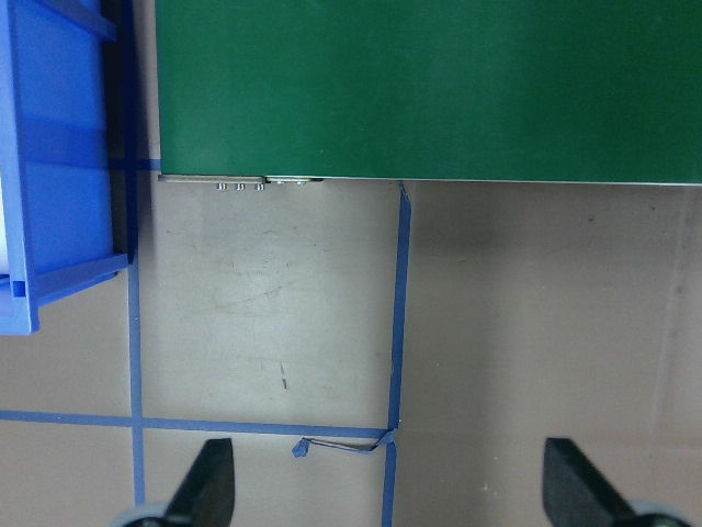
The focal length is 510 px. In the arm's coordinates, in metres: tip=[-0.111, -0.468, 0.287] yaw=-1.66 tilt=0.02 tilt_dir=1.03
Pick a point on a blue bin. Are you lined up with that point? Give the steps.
Blue bin: pixel (57, 253)
Spot straight below the gripper: (375, 295)
Error right in the picture ~ -0.228 m
Error up in the picture ~ 0.050 m
Picture right, in the arm's axes = (cos(yaw), sin(yaw)) = (cos(-1.66), sin(-1.66)) = (-0.089, -0.996)
Picture up, in the arm's axes = (-sin(yaw), cos(yaw)) = (0.996, -0.089)
Move = error right * picture right + error up * picture up = -0.228 * (-0.089, -0.996) + 0.050 * (0.996, -0.089) = (0.070, 0.223) m
Goal = tip + move = (-0.111, -0.468) + (0.070, 0.223) = (-0.041, -0.245) m
Distance to move = sqrt(0.070**2 + 0.223**2) = 0.234 m
Lined up (within 0.02 m)? 0.234 >= 0.02, so no
